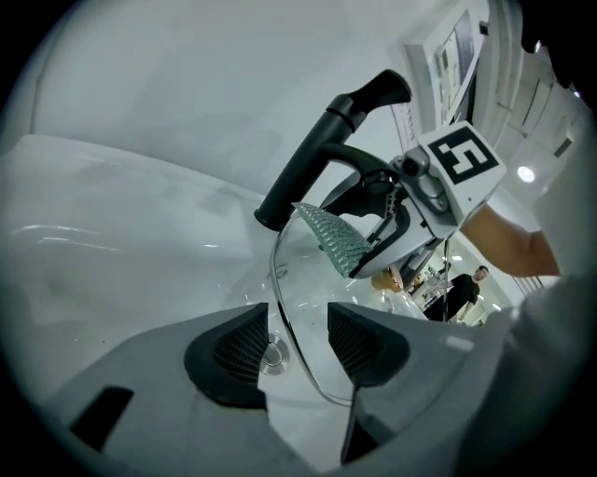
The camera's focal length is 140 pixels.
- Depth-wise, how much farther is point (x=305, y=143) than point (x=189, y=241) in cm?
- 5 centimetres.
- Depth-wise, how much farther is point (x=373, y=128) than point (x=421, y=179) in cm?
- 17 centimetres.
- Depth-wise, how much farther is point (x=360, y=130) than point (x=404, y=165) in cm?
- 15 centimetres.
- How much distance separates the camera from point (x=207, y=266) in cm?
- 9 centimetres.
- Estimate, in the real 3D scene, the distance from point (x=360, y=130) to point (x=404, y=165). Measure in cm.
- 23 centimetres.
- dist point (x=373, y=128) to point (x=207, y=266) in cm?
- 43 centimetres.
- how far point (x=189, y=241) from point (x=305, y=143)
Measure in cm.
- 15 centimetres.
